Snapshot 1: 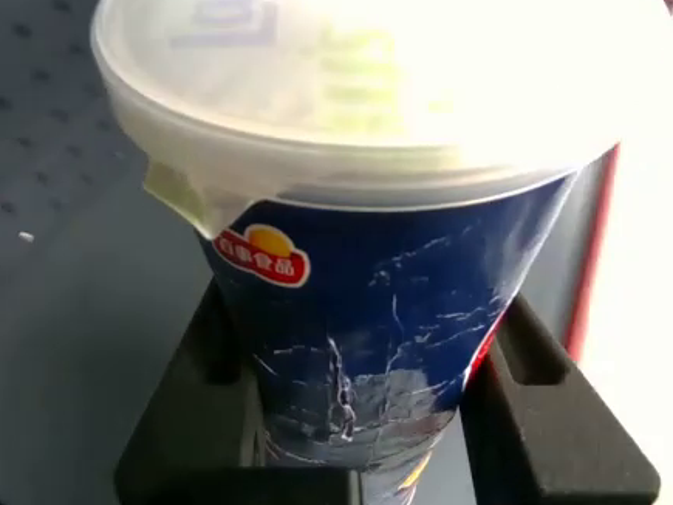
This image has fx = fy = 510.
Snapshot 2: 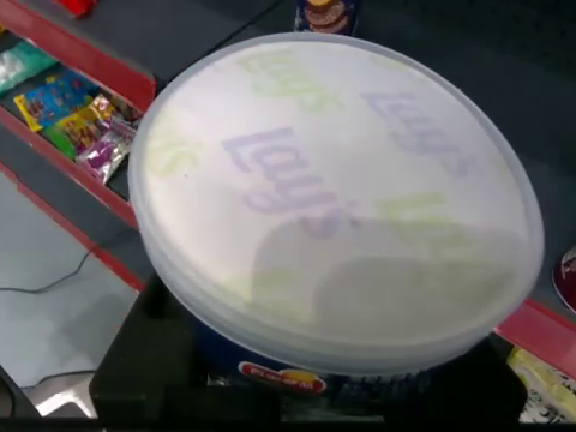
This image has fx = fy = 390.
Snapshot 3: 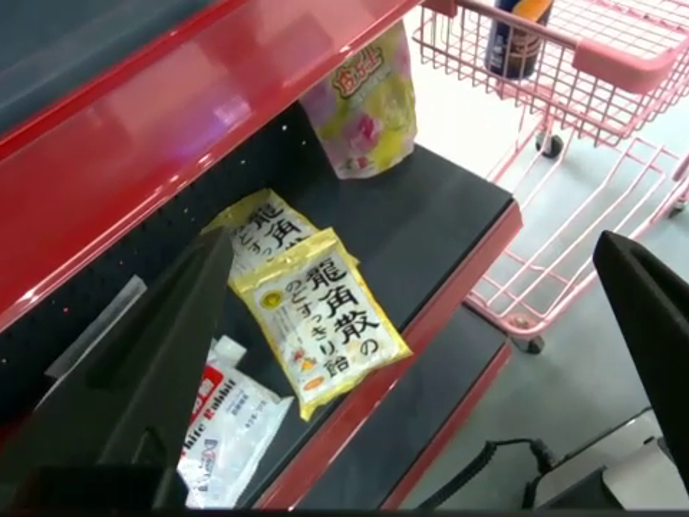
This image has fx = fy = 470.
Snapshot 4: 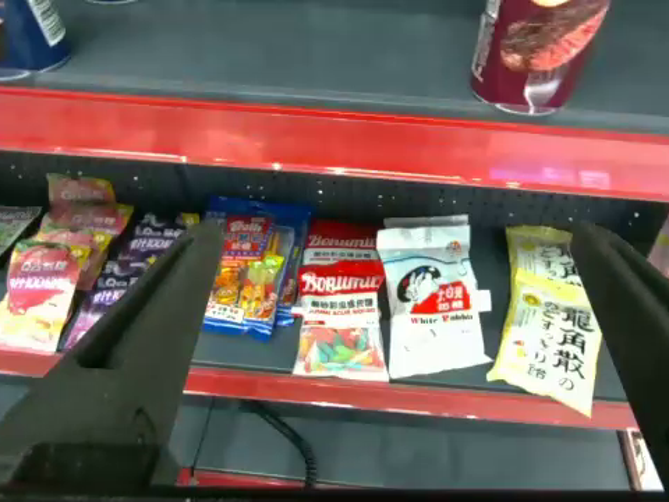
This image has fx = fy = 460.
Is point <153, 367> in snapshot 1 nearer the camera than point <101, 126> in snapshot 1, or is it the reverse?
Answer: point <153, 367> in snapshot 1
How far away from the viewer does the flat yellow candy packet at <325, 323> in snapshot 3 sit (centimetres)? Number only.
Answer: 52.2
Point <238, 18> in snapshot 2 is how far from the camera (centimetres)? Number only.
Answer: 48.7
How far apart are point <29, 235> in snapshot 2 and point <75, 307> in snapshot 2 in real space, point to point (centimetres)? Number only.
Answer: 33.5
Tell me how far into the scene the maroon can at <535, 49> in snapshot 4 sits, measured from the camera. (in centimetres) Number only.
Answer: 24.7
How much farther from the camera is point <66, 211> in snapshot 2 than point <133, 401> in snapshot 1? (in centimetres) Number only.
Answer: 97.1
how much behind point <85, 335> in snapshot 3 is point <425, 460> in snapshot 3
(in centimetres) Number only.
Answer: 28.9
